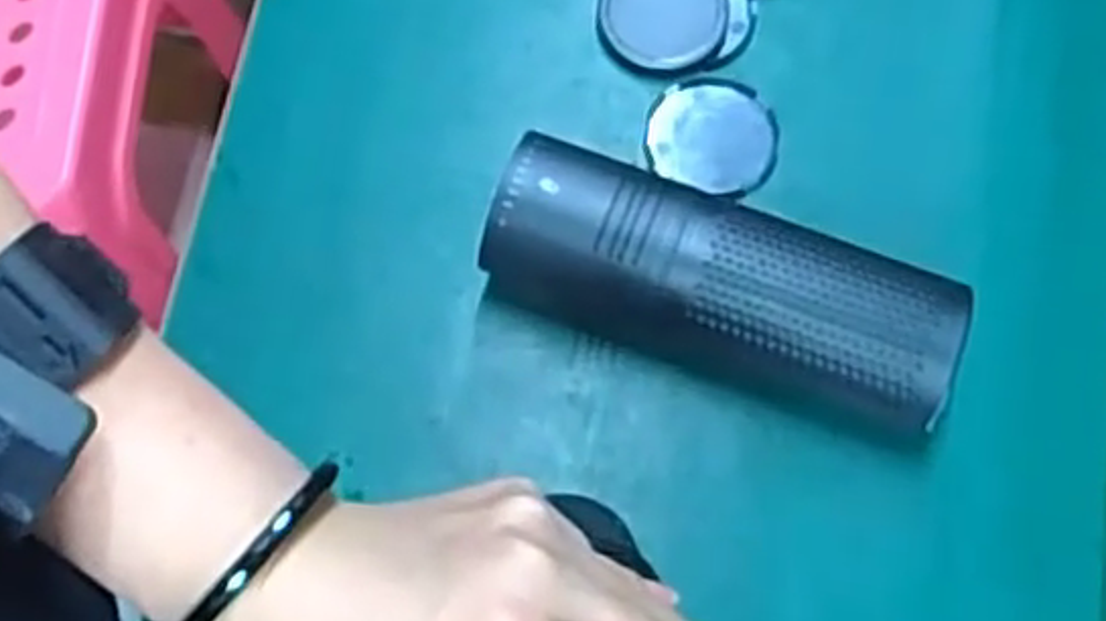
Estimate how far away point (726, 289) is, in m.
0.465
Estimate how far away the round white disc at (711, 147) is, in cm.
53.4
